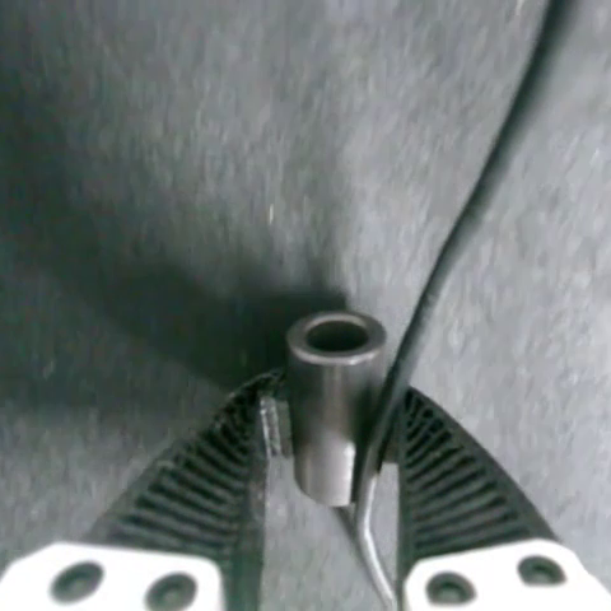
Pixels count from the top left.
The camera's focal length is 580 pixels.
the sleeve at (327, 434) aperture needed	16 millimeters.
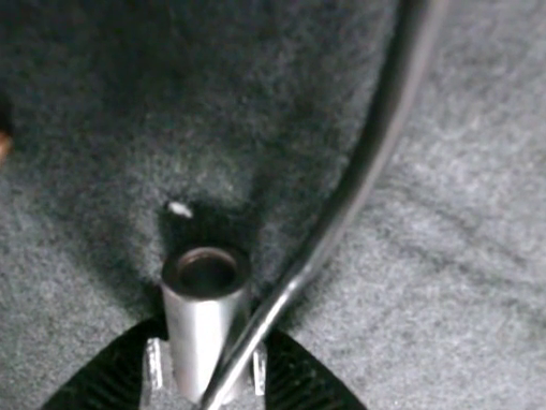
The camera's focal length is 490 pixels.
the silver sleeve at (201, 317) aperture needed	18 millimeters.
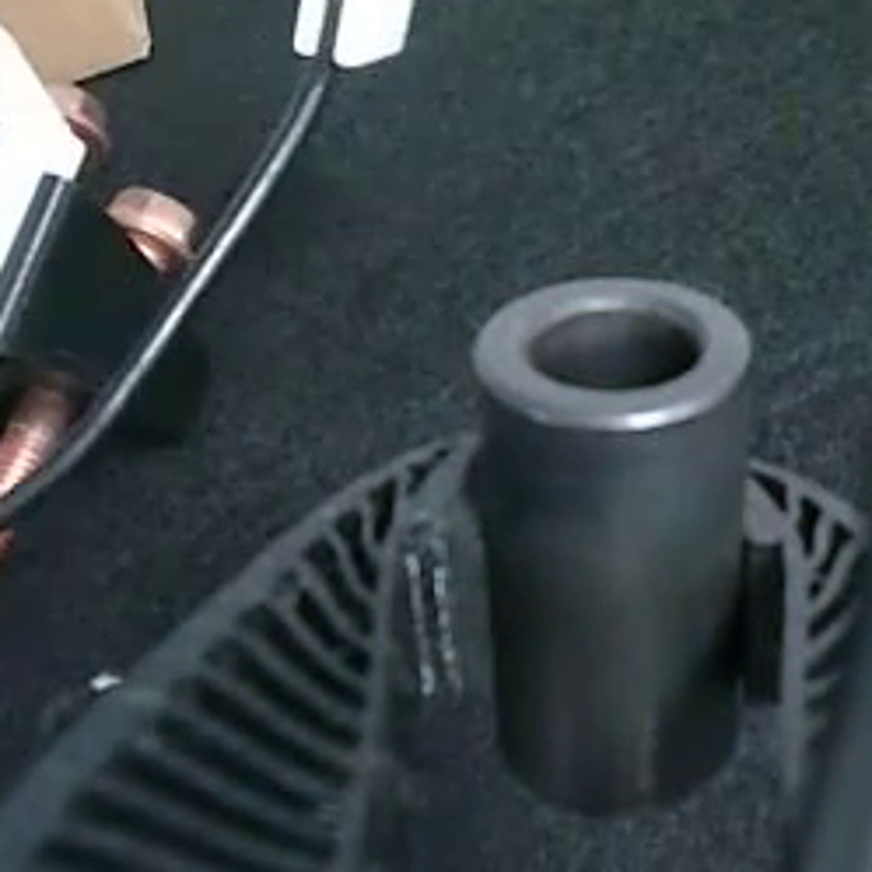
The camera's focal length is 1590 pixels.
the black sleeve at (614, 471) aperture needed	19 millimeters.
